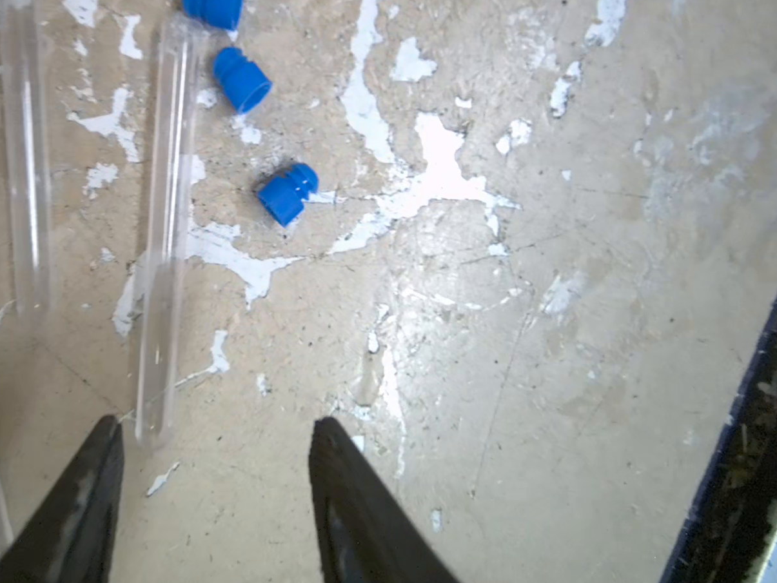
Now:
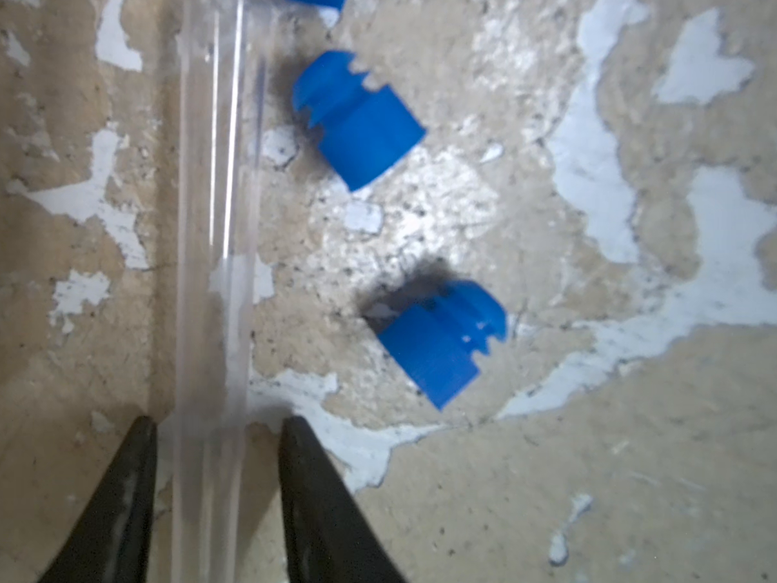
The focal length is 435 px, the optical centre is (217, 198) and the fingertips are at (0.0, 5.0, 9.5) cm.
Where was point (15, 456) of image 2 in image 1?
[55, 276]
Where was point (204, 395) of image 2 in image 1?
[165, 236]
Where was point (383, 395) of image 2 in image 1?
[265, 238]
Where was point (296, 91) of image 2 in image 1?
[212, 67]
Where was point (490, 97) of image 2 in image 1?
[311, 75]
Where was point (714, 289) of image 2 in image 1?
[437, 178]
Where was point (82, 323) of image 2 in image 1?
[101, 193]
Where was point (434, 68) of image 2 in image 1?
[283, 61]
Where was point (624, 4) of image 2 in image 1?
[371, 34]
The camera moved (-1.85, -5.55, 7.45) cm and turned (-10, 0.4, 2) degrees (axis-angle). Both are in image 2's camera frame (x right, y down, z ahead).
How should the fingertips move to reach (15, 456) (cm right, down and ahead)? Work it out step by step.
Same point in image 1: (55, 276)
Lens distortion: small
Corrected for the turn = (55, 276) rotated by (10, -0.4, -2) degrees = (56, 205)
Shift in y = 205 − 456 = -251 px
Pixels from centre = 205 − 198 = 7 px
Depth = (focal length × move down − pixels from centre × move ahead) / shift = (435 × (-5.55) − 7 × 7.45) / (-251) = (-2414.25 − 52.15) / (-251) = -2466.4 / (-251) = 9.8 cm
Right of the camera ≈ -4.6 cm
Down from the camera ≈ 5.4 cm
From the fingertips = (right, down, depth) − fingertips = (-4.6, 5.4, 9.8) − (0.0, 5.0, 9.5) = (-4.6, 0.4, 0.3) cm
Would closing now pinch that exact spot? maybe
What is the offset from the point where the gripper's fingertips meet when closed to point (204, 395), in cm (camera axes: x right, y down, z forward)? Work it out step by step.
Same point in image 1: (165, 236)
Lens distortion: small
Corrected for the turn = (165, 236) rotated by (10, -0.4, -2) degrees = (162, 162)
Shift in y = 162 − 395 = -233 px
Pixels from centre = 162 − 198 = -36 px
Depth = (focal length × move down − pixels from centre × move ahead) / shift = (435 × (-5.55) − (-36) × 7.45) / (-233) = (-2414.25 − (-268.2)) / (-233) = -2146.05 / (-233) = 9.2 cm
Right of the camera ≈ -0.3 cm
Down from the camera ≈ 3.9 cm
From the fingertips = (right, down, depth) − fingertips = (-0.3, 3.9, 9.2) − (0.0, 5.0, 9.5) = (-0.3, -1.1, -0.3) cm
Would closing now pinch that exact spot? maybe
